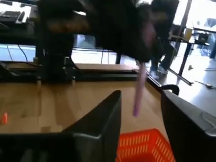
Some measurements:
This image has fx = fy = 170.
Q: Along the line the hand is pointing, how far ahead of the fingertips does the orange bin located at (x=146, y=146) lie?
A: 18.3cm
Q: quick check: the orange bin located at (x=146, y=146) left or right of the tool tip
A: right
